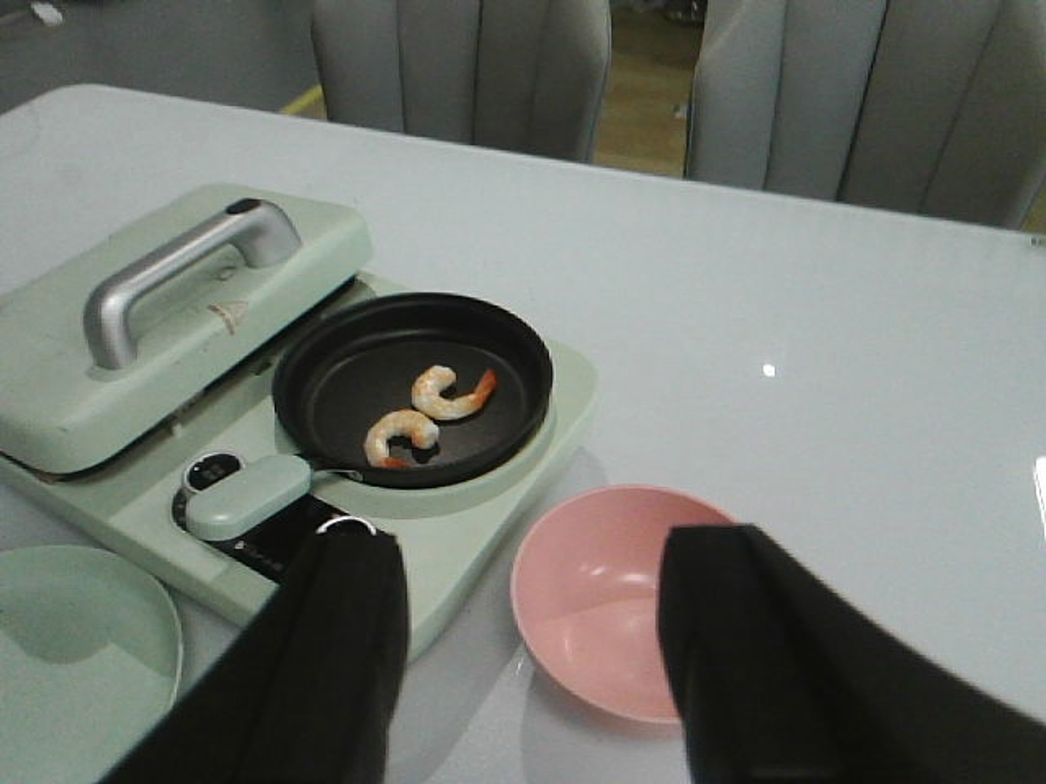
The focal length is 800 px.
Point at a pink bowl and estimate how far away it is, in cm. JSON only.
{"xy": [585, 567], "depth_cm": 41.0}
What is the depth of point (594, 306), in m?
0.671
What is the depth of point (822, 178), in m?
1.188
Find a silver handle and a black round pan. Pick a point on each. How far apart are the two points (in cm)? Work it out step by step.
Silver handle: pixel (255, 227), depth: about 47.5 cm
Black round pan: pixel (350, 371), depth: about 50.9 cm
Gap in the image plane: about 9.7 cm
Depth gap = 50.9 - 47.5 = 3.4 cm
Straight-line distance = sqrt(gap in the image plane^2 + depth gap^2) = sqrt(9.7^2 + 3.4^2) = 10.3 cm
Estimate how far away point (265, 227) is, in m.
0.481
